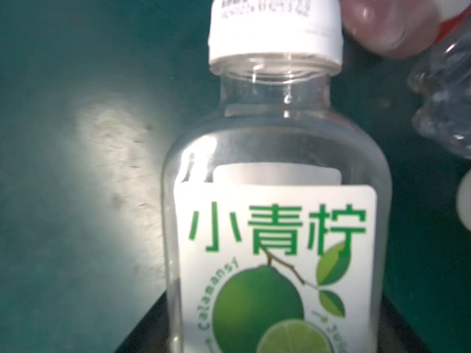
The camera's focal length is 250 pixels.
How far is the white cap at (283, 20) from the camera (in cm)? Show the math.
Real size ≈ 3.4 cm
Opposite edges: (211, 20), (340, 21)
Size in pixels = sqrt((340 - 211)^2 + (21 - 20)^2) = 129 px
Distance from the camera = focal length * real size / size in pixels = 250 * 3.4 / 129 = 6.6 cm
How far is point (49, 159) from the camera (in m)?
0.162
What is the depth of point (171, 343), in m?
0.065
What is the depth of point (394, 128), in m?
0.158
